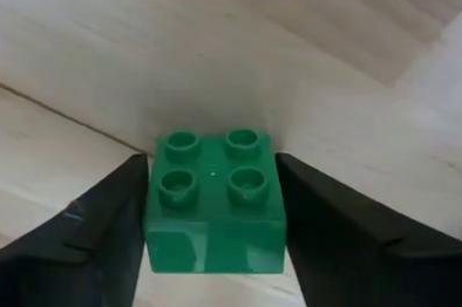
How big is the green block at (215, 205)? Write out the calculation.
Physical span: about 3.5 cm
Edge pixels: (215, 136), (215, 272)
Span in pixels = 272 - 136 = 136 px
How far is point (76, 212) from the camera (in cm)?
7.0
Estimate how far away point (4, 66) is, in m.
0.109
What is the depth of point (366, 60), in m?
0.100
